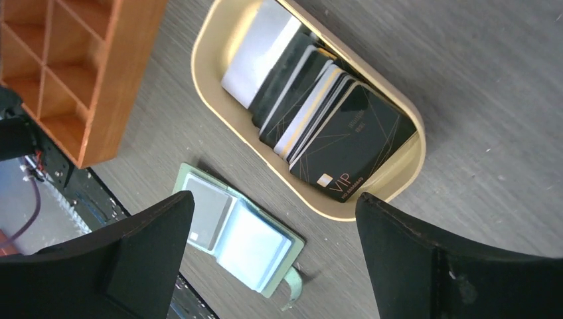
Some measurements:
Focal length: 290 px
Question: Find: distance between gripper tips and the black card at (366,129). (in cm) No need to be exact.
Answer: 9 cm.

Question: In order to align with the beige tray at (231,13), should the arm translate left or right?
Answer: Left.

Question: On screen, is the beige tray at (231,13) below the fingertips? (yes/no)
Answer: No.

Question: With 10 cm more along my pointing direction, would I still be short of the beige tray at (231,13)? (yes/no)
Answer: Yes.

